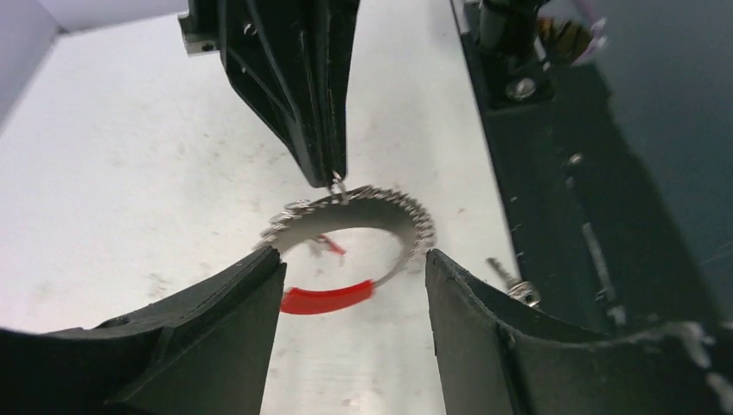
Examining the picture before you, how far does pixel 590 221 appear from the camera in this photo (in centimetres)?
33.3

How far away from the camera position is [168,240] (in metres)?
0.41

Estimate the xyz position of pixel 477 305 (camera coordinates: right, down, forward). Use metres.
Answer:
(0.026, 0.021, 0.086)

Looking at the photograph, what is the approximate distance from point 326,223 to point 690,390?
185 mm

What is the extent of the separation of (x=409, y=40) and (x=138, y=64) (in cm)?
44.0

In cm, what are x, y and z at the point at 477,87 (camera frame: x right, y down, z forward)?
(13.3, -14.6, 43.9)

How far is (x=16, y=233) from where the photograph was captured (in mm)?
459

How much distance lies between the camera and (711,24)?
42.0cm

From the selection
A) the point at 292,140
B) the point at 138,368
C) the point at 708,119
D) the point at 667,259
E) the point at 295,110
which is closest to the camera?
the point at 138,368

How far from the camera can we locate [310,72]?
0.16m

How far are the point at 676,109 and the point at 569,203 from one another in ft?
0.53

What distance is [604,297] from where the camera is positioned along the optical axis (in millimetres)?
300

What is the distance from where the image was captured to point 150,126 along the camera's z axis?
0.52 meters

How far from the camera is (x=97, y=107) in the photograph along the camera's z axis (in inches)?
22.22

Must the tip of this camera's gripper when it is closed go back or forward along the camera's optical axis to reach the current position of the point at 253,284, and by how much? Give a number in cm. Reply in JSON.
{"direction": "back", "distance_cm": 3.9}

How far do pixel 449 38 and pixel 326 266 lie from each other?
349mm

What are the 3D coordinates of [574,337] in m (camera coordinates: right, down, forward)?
(0.035, 0.021, 0.062)

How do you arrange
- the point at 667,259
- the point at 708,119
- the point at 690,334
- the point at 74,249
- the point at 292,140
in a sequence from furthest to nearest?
the point at 74,249, the point at 708,119, the point at 667,259, the point at 292,140, the point at 690,334

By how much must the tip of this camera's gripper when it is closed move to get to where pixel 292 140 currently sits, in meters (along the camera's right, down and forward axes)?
(-0.032, -0.053, 0.042)

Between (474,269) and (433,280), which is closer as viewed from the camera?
(433,280)

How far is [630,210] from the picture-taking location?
1.087 feet

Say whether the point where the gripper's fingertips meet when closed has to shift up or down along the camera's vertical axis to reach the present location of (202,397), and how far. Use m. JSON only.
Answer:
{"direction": "down", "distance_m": 0.022}

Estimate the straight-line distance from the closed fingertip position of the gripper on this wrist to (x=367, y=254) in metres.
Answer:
0.21

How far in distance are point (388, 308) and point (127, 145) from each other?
0.42 m

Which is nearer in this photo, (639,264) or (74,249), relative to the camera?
(639,264)

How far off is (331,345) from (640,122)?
0.38 metres

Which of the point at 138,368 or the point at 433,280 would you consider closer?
the point at 138,368
